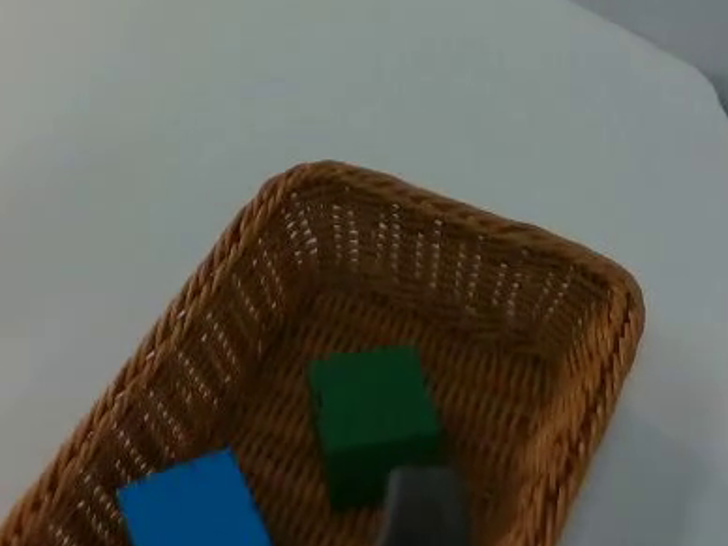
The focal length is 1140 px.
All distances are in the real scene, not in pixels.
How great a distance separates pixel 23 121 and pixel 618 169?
1.194 ft

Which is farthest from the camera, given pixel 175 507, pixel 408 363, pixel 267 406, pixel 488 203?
pixel 488 203

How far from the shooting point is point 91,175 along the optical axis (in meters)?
0.67

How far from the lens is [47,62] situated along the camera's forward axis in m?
0.74

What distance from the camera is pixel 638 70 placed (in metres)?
0.74

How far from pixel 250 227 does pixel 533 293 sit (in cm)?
14.4

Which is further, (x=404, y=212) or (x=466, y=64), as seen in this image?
(x=466, y=64)

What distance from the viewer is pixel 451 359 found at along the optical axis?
1.897 feet

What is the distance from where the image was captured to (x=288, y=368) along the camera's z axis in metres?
0.57

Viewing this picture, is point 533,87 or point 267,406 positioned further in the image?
point 533,87

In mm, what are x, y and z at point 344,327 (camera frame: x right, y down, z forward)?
(-10, 28, 589)

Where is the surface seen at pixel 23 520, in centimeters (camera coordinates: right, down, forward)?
(-13.5, 9.8, 45.5)

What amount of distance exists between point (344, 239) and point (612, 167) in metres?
0.18

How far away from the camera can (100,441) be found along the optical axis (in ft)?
1.58

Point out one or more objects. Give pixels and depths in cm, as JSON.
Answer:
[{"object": "basket", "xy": [575, 374], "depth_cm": 54.2}, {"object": "green cube", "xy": [372, 421], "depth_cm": 49.0}, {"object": "blue cube", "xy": [196, 543], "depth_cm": 45.2}]

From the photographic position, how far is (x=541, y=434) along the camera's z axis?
53.0 centimetres

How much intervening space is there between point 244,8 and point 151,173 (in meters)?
0.17

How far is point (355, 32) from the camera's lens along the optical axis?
30.16 inches
